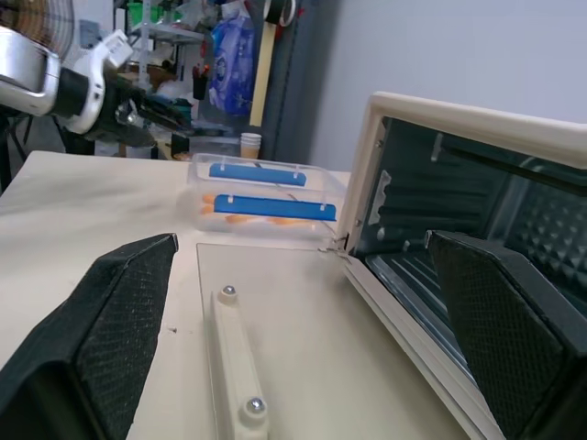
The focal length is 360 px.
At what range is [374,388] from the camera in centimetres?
25.1

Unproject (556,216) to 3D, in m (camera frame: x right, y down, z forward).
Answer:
(0.284, -0.002, 0.379)

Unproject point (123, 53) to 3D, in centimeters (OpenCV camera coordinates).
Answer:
(-18.1, -18.1, 39.3)

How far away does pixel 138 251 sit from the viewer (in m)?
0.08

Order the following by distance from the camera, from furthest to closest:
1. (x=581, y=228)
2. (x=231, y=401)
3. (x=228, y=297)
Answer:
(x=581, y=228), (x=228, y=297), (x=231, y=401)

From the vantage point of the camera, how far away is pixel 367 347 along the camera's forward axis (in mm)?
288

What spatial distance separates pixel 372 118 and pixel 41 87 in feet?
1.00

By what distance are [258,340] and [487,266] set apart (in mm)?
232

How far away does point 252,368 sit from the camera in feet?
0.71

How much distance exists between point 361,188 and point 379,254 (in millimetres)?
72

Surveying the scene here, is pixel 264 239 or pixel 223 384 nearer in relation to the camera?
pixel 223 384

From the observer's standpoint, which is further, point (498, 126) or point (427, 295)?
point (427, 295)

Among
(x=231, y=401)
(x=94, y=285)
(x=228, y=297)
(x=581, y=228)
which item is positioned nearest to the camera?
(x=94, y=285)

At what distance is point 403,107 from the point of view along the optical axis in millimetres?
284

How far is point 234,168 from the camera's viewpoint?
53.2 cm

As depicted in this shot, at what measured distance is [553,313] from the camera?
0.197 feet

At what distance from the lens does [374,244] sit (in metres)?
0.36

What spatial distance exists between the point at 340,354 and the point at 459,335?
0.21 meters

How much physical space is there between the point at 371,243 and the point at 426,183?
0.08 m

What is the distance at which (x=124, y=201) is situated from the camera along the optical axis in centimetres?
47.7

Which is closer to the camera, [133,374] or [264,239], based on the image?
[133,374]

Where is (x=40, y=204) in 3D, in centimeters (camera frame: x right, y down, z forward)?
(-29.0, -1.6, 42.0)

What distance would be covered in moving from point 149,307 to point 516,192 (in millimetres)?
438
